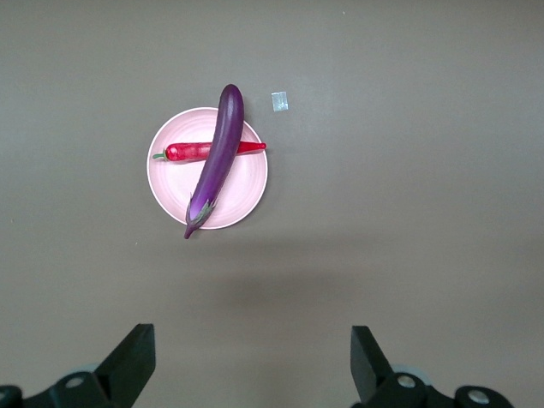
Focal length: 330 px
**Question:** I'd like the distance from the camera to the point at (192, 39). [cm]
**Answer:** Roughly 54.4 centimetres.

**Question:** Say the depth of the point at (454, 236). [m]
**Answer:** The camera is 0.569 metres from the point at (454, 236).

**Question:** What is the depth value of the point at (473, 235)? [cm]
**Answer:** The point at (473, 235) sits about 56.8 centimetres away.

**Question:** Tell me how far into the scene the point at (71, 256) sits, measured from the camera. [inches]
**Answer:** Roughly 23.3 inches from the viewpoint.

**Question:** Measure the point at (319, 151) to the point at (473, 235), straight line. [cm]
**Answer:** Somewhere around 30.4 centimetres.

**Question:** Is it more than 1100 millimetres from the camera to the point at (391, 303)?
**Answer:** no

